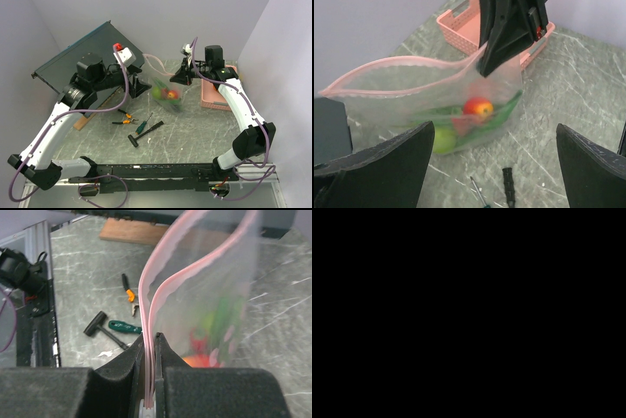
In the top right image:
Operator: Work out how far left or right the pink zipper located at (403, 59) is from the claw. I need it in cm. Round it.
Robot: Left: 12 cm
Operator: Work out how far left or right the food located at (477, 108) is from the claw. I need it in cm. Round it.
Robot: Left: 4 cm
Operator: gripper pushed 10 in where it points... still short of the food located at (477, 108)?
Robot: No
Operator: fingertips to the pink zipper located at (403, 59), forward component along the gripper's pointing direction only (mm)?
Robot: Roughly 130 mm
